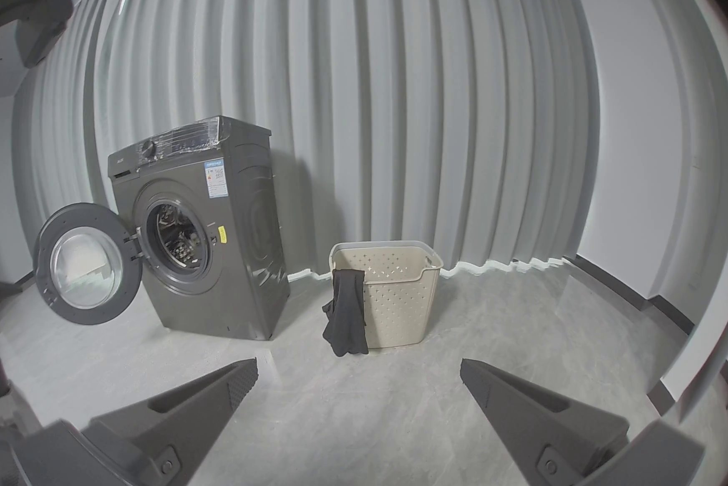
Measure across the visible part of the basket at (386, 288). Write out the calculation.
Actual size ≈ 42.1 cm
Opposite edges: (385, 241), (388, 347)
Size in pixels = √((388 − 385)² + (347 − 241)²) = 106 px
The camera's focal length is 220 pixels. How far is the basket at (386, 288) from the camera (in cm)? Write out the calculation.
Depth = focal length × actual size ÷ size in pixels = 220 × 42.1 ÷ 106 = 87.4 cm
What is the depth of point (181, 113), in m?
0.895
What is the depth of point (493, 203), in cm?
115.1
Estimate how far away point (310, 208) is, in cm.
114.1
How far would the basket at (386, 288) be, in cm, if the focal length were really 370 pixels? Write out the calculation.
Depth = focal length × actual size ÷ size in pixels = 370 × 42.1 ÷ 106 = 147.0 cm
